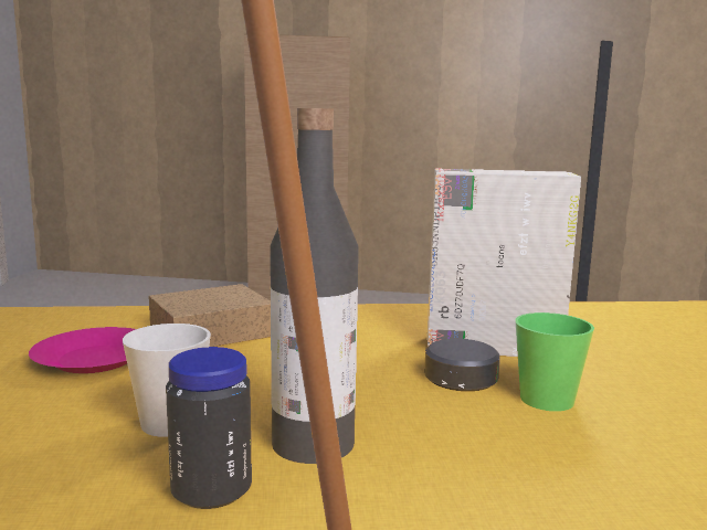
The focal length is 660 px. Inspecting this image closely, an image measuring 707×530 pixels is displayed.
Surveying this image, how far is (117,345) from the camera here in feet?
2.761

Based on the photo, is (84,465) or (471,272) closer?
(84,465)

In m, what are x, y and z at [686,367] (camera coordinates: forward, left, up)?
(0.819, -0.411, -0.126)

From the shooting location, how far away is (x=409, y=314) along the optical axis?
1.014 m

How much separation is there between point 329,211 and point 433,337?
13.88 inches

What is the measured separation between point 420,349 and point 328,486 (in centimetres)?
55.9

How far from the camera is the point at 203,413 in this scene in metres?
0.484

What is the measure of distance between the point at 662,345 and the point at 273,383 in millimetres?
581

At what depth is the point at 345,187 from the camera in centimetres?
283.4

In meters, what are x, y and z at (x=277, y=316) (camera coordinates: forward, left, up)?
(0.561, 0.064, -0.043)

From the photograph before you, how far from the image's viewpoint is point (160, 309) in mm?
869

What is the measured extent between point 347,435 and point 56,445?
10.35 inches

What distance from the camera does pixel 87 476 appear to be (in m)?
0.550

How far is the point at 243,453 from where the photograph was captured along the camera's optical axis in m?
0.510

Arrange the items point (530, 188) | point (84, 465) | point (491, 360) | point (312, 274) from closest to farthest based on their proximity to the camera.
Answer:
point (312, 274) → point (84, 465) → point (491, 360) → point (530, 188)

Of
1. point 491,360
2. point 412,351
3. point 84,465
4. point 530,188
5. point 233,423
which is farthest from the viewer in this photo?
point 412,351

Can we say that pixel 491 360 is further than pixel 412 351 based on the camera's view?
No

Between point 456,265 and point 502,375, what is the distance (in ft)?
0.475

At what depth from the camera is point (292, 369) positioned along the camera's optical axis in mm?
561

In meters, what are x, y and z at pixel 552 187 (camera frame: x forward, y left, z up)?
(0.792, -0.238, 0.093)

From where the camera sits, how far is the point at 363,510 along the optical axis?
0.510 m

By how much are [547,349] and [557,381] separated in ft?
0.123
